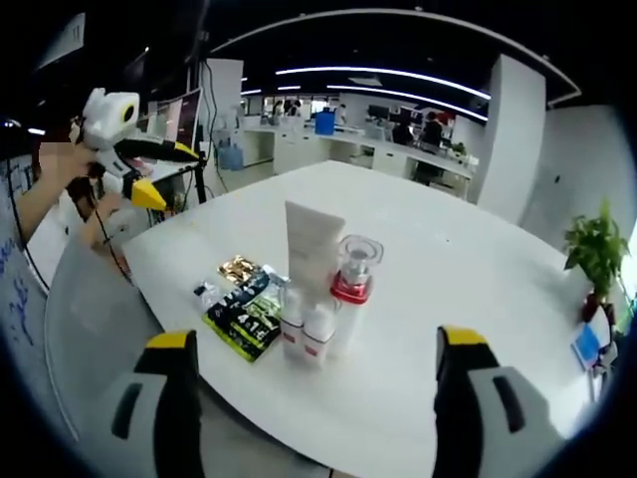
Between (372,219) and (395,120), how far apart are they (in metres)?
4.452

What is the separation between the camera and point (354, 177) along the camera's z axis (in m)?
0.933

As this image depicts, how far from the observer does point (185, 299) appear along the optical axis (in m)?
0.293

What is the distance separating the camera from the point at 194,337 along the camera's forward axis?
90 millimetres

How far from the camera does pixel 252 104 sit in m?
4.636

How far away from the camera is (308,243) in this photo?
190 millimetres

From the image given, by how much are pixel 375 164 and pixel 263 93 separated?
4.246m

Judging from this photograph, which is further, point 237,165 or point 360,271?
point 237,165

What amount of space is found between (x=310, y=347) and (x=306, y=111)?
18.573ft

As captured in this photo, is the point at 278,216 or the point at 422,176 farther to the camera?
the point at 422,176

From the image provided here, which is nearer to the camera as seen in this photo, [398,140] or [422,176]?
[422,176]

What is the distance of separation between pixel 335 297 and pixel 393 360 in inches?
5.99

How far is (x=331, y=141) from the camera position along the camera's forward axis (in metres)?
2.785

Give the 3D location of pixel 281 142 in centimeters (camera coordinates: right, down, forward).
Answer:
(-52.0, -139.6, 283.9)

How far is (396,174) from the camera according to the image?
2.175 m

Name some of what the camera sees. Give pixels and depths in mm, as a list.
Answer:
- red collar [350,288]: 185 mm
- tall white tube [313,248]: 189 mm
- dark green packet [245,313]: 288 mm

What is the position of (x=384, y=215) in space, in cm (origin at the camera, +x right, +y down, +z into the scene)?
(20.8, -6.7, 61.5)

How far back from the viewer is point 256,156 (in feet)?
11.348
